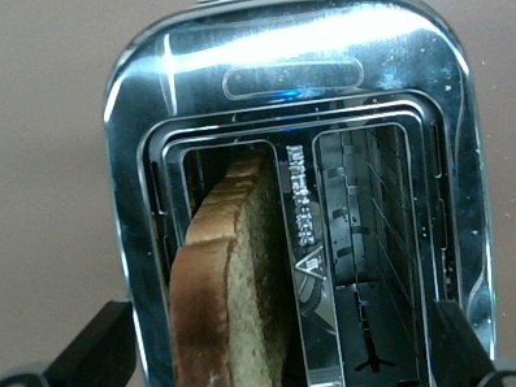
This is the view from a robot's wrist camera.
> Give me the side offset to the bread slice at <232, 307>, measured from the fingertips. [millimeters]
Left by 18 mm
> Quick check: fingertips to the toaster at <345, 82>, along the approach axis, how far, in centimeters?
3.6 cm
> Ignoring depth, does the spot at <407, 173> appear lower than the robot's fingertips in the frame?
No
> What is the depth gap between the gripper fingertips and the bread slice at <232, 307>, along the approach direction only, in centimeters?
0.6 cm
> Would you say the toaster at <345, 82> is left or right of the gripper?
Right
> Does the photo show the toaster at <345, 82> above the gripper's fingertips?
Yes
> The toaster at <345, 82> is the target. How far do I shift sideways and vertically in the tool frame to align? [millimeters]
Right by 21 mm; up by 74 mm
